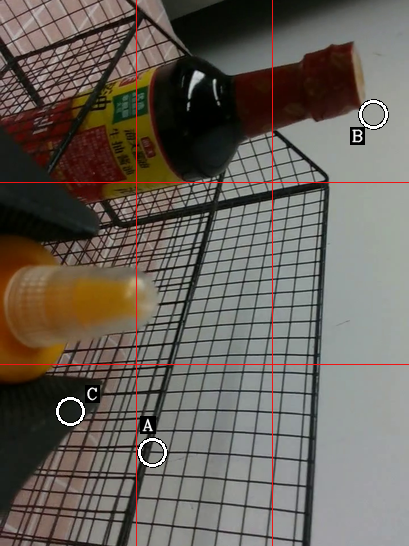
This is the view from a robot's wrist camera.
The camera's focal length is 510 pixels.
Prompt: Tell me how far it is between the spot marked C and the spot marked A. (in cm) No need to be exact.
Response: About 38 centimetres

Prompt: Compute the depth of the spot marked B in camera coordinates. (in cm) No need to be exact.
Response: About 66 centimetres

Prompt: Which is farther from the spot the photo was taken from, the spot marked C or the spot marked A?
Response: The spot marked A

